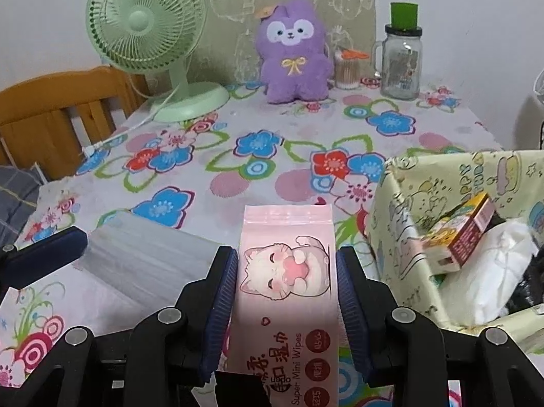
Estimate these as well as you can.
Input: Suppose a leash fixed at the camera lets a toy go as far as the cat drawing at most. Could the toy get to the purple plush toy?
Output: no
Input: Moving at the same steady speed straight from the camera, which could the gripper reach first, the purple plush toy or the cat drawing?
Output: the cat drawing
Input: Reading the picture downward from its upper edge, which comes last, the purple plush toy or the cat drawing?
Output: the cat drawing
Input: Which of the purple plush toy or the cat drawing has the larger y coordinate if y increases upward in the image?
Output: the purple plush toy
